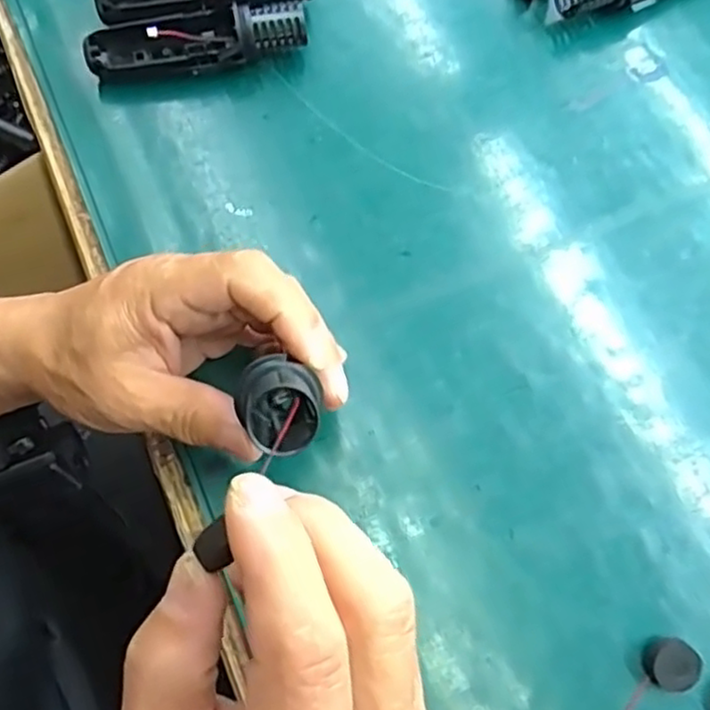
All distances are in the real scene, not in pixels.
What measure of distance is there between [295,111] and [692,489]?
28.5 centimetres

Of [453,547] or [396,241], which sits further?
[396,241]

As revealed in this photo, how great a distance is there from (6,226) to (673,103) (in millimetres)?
501

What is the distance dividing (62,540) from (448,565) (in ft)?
0.79

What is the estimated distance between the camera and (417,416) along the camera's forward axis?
1.117 feet

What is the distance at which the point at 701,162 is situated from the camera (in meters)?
0.39

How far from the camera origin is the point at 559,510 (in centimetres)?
32.8

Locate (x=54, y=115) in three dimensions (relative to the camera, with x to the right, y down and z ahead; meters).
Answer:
(-0.172, -0.137, 0.387)

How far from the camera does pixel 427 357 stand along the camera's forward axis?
1.146 ft

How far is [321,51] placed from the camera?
1.316 feet

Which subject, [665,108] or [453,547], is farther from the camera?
[665,108]

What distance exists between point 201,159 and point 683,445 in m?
0.29

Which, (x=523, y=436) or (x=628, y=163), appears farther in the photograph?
(x=628, y=163)

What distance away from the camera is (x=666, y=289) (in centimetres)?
36.3

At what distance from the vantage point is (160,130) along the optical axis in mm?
377

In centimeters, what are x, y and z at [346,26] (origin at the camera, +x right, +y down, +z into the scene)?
(-0.5, -19.5, 40.4)

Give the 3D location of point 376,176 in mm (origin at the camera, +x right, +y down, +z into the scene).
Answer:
(12, -99, 380)

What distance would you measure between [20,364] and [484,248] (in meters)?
0.23

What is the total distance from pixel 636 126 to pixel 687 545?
0.23 m

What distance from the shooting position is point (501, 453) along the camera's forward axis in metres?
0.33

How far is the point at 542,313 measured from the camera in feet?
1.18
